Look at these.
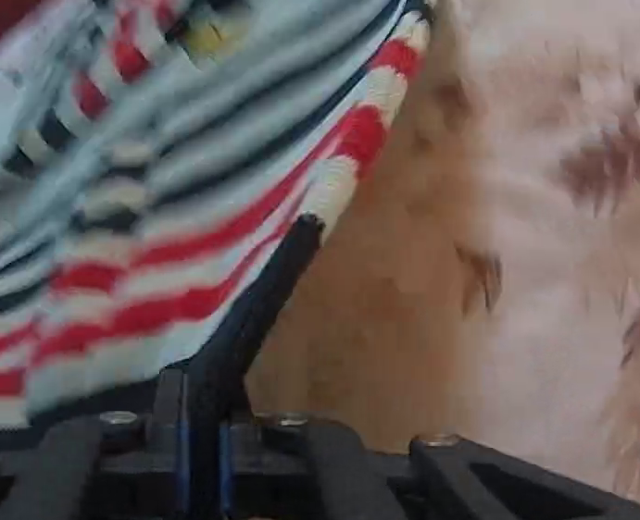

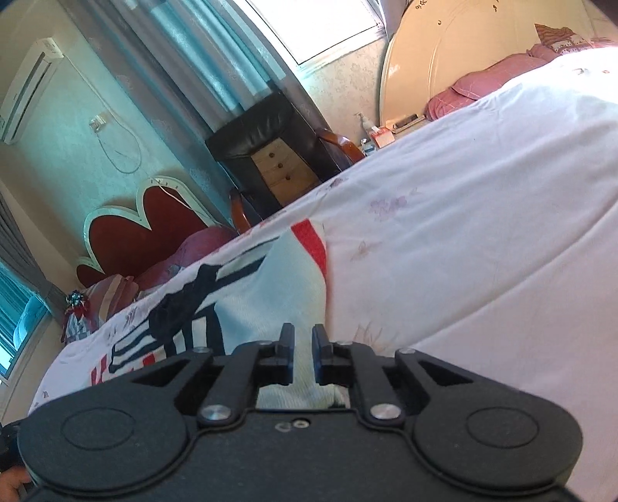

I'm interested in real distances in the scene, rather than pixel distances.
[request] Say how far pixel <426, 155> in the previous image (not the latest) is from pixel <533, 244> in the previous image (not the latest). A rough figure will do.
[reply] 0.06 meters
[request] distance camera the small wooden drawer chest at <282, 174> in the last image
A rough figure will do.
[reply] 1.27 meters
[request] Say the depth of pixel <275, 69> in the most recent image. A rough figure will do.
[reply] 1.13 meters
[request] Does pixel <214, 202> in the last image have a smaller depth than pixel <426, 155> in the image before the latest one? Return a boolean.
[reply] false
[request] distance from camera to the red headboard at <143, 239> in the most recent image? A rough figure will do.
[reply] 1.70 meters
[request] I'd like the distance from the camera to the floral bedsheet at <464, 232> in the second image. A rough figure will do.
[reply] 0.19 meters
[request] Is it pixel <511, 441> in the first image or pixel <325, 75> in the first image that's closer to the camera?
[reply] pixel <511, 441> in the first image
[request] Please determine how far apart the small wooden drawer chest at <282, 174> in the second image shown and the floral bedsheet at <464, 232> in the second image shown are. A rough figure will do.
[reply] 1.16 meters
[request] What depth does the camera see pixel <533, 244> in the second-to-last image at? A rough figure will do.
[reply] 0.19 meters
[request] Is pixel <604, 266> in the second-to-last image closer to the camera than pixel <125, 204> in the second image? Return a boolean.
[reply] true
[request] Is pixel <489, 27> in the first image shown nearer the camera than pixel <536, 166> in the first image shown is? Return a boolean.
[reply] false
